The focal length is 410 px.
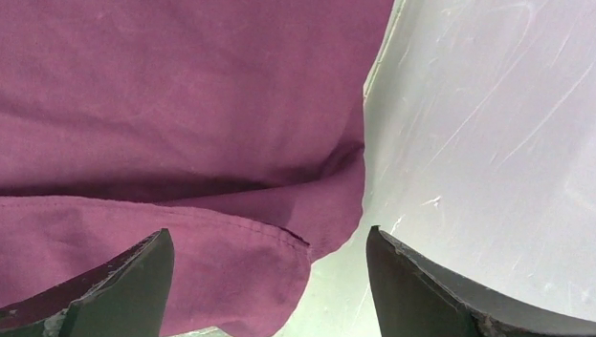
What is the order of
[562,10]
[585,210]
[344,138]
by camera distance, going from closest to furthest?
[585,210], [562,10], [344,138]

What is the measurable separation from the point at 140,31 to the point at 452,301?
0.606ft

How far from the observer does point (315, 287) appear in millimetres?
344

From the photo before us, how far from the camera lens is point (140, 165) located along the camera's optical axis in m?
0.224

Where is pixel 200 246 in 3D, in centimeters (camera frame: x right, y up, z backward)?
(-5.4, -4.3, -22.2)

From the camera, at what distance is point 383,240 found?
0.433 ft

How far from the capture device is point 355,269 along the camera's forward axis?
304 millimetres

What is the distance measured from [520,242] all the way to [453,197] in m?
0.046

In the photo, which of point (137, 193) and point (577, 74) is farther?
point (137, 193)

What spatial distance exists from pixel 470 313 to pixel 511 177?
6.15 inches

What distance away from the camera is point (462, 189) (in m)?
0.236

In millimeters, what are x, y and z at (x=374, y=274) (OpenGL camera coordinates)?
(25, -36, -138)

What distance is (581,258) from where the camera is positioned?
0.178m

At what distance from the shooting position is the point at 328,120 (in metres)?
0.264

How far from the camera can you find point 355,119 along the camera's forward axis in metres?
0.288

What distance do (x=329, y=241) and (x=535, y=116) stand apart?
0.439 ft

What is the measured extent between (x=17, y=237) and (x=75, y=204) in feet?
0.104

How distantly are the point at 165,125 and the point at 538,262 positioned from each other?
0.196 meters

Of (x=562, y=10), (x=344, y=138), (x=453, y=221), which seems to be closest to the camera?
(x=562, y=10)

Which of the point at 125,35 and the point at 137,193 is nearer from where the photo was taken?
the point at 125,35

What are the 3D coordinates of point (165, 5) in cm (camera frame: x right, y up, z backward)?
(-6.4, 7.9, -20.1)

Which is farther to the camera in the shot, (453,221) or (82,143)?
(453,221)

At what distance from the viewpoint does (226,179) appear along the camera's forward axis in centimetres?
24.8
